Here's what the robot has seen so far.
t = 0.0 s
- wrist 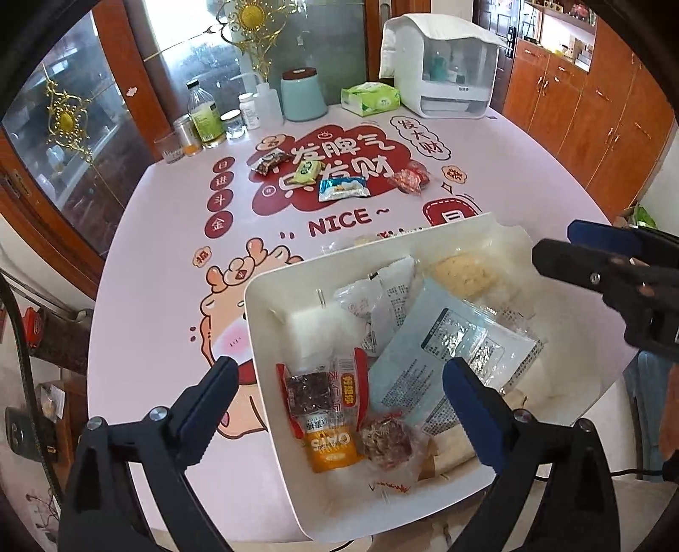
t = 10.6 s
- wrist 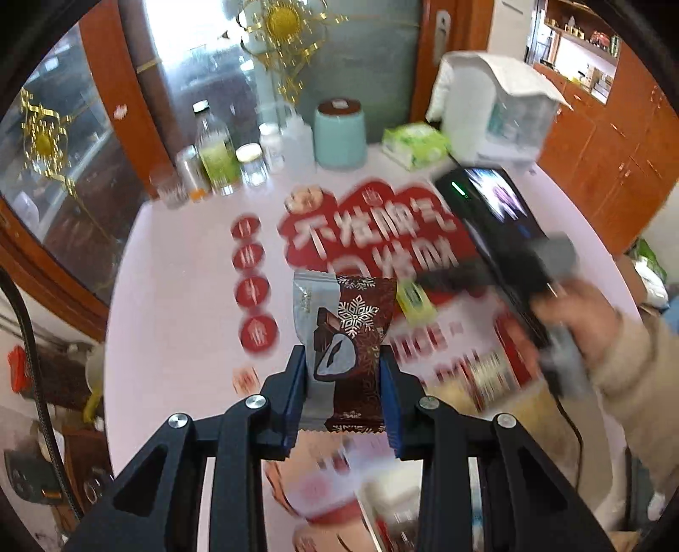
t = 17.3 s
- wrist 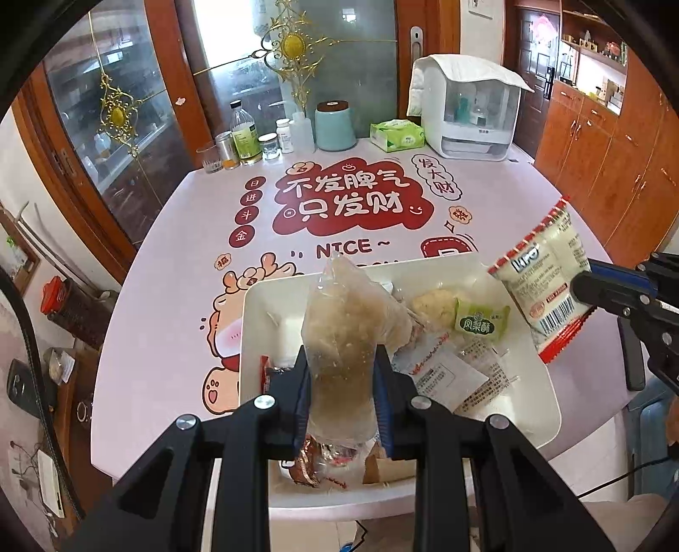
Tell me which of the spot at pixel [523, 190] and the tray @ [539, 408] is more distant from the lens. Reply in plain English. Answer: The spot at pixel [523, 190] sits farther back.
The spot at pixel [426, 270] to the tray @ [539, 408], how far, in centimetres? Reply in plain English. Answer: Somewhere around 22.4 centimeters.
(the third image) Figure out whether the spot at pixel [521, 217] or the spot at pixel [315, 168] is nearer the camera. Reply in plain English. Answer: Looks like the spot at pixel [521, 217].
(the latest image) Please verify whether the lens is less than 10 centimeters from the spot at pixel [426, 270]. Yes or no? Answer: no
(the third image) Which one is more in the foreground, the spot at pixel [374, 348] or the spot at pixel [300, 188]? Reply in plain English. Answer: The spot at pixel [374, 348] sits closer.
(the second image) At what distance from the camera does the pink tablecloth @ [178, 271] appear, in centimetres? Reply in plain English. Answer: Around 39.4 centimeters.
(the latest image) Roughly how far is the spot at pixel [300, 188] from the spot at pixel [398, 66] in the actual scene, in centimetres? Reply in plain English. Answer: Close to 50.1 centimeters.
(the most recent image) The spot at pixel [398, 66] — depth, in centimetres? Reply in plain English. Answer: I'd estimate 55.0 centimeters.
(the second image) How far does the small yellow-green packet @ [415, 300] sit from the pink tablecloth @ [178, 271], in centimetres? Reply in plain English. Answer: Looks like 39.1 centimeters.
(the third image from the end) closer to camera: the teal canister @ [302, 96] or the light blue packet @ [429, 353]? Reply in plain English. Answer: That's the light blue packet.
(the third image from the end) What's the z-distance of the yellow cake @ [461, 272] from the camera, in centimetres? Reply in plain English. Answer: 28.6 centimeters.
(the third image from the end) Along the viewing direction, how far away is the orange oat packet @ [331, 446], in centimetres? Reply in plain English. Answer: Roughly 21.7 centimeters from the viewpoint.
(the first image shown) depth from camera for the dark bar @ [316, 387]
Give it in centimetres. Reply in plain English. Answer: It's roughly 23.2 centimeters from the lens.
